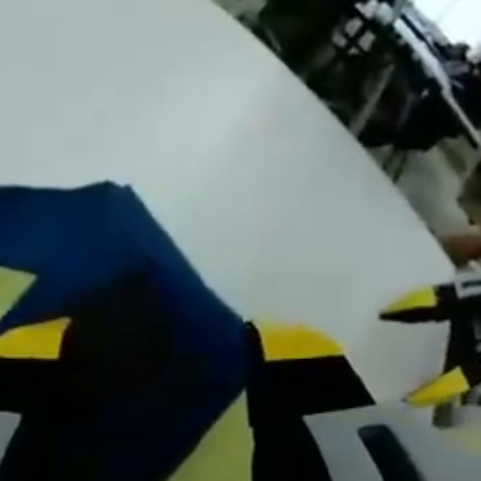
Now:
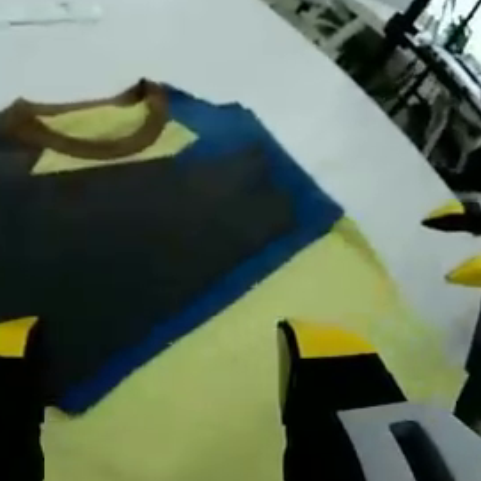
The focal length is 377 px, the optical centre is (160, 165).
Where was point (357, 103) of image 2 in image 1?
[300, 109]
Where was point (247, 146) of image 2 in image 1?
[123, 269]
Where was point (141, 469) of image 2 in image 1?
out of view
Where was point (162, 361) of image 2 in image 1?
out of view
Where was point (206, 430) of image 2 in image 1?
out of view
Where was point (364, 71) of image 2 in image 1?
[302, 45]
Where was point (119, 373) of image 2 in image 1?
out of view
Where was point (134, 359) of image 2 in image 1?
out of view
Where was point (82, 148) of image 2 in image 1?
out of view
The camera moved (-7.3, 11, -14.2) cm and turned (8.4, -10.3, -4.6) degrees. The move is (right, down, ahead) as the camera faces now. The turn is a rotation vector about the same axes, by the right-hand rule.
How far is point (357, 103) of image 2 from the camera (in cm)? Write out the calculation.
Same point in image 1: (300, 109)
Lens distortion: too large to triangulate
Depth ≈ 55.8 cm
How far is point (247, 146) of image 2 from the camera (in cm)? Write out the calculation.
Same point in image 1: (123, 269)
Lens distortion: small
Corrected for the turn = (123, 269) rotated by (-8.4, 10.3, 4.6) degrees = (180, 330)
Shift in y = 330 - 146 = 184 px
Pixels from centre = 330 - 165 = 165 px
Depth = (focal length × move down - pixels from centre × move ahead) / shift = (377 × 11 - 165 × (-14.2)) / 184 = (4147 - (-2343)) / 184 = 6490 / 184 = 35.3 cm
